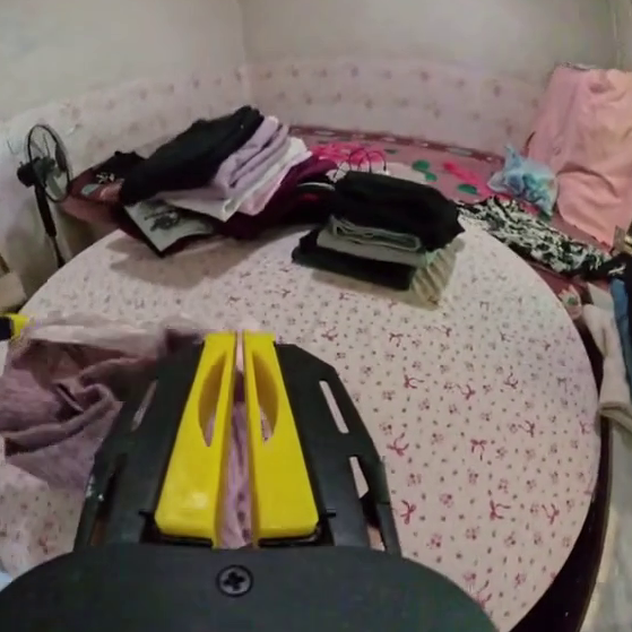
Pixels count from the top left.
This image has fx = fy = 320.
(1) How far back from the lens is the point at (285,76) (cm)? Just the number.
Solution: 250.0
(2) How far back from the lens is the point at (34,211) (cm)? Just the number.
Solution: 142.6
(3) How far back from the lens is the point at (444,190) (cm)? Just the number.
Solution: 144.2
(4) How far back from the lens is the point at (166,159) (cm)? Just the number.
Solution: 62.0
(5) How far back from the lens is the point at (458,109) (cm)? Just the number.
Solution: 210.9
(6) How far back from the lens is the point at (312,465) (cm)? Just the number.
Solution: 7.1
